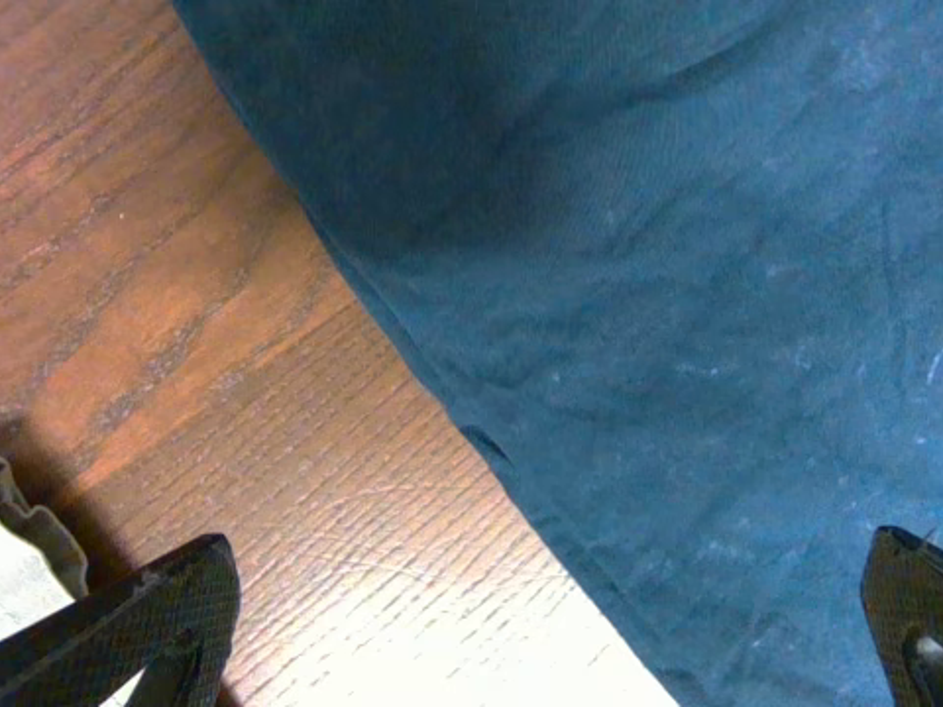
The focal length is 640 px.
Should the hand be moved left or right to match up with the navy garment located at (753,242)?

right

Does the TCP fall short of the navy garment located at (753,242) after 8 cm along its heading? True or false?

true

